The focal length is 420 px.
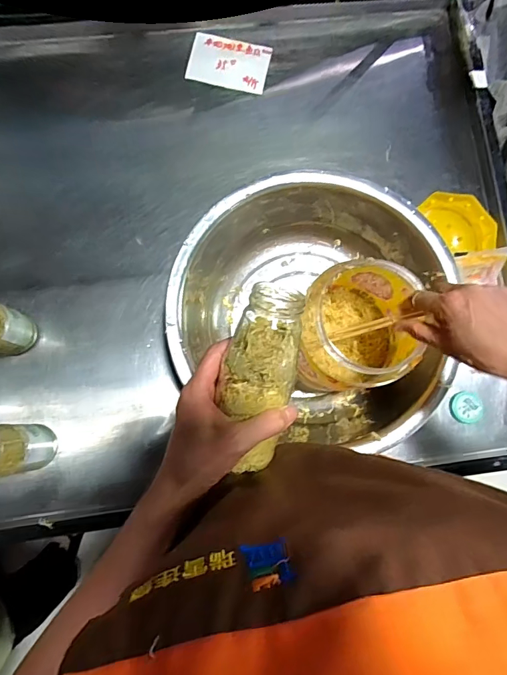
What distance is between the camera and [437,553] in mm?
185

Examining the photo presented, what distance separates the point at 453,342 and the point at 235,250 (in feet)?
1.167

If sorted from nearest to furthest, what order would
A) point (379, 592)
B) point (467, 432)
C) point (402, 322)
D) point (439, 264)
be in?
point (379, 592), point (402, 322), point (439, 264), point (467, 432)

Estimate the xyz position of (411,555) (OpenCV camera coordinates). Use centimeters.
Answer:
(7.1, 9.8, 18.6)

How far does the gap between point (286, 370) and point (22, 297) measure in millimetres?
491

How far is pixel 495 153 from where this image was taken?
0.680m

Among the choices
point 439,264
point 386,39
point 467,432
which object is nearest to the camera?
point 439,264

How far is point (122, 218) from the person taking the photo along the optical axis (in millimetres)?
670

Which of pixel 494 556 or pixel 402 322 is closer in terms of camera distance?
pixel 494 556

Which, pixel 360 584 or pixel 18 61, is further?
pixel 18 61

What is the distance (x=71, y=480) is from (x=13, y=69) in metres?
0.690

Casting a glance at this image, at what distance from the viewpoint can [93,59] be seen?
69.4 centimetres

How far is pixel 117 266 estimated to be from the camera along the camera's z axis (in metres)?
0.665

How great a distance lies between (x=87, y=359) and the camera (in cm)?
64.3

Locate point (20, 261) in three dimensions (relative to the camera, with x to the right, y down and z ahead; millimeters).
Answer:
(-352, -115, 628)

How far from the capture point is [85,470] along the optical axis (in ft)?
2.065

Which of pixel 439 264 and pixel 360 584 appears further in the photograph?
pixel 439 264

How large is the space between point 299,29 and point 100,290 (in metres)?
0.570

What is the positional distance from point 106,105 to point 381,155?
46.6 centimetres

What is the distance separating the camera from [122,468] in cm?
63.4

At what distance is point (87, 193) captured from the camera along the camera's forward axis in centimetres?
66.4

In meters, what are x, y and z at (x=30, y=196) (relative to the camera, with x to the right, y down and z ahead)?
(-0.353, -0.224, 0.658)

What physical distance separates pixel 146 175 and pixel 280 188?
0.796 feet
